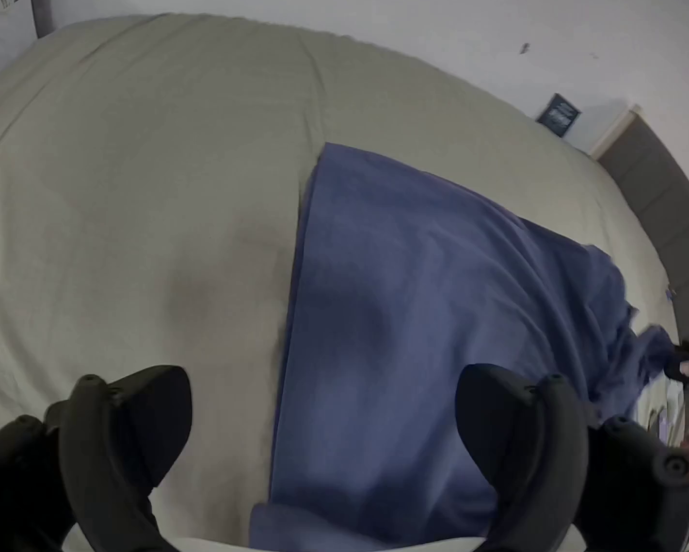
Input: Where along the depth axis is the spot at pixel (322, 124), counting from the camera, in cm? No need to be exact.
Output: 29 centimetres
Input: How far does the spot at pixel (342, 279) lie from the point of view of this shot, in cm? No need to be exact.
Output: 21 centimetres
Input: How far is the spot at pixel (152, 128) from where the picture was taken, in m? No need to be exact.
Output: 0.22 metres
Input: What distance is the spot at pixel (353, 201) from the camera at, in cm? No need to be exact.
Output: 24 centimetres
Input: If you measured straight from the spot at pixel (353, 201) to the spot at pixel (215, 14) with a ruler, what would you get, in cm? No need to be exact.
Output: 71 centimetres
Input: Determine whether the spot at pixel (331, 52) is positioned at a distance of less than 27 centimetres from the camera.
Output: no
